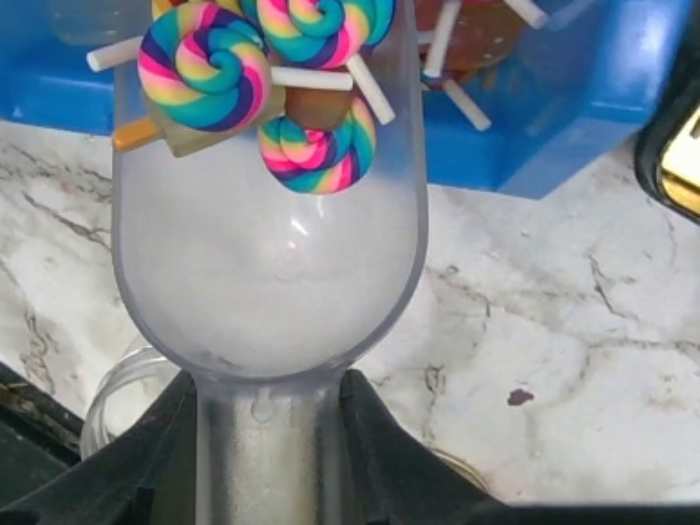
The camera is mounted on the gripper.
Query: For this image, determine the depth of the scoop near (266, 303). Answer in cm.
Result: 12.3cm
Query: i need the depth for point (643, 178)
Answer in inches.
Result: 7.3in
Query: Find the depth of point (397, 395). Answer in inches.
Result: 11.0in
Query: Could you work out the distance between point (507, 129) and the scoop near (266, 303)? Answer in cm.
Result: 8.0cm
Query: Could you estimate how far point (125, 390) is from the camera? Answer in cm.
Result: 28.9cm
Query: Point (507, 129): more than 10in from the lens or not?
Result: No
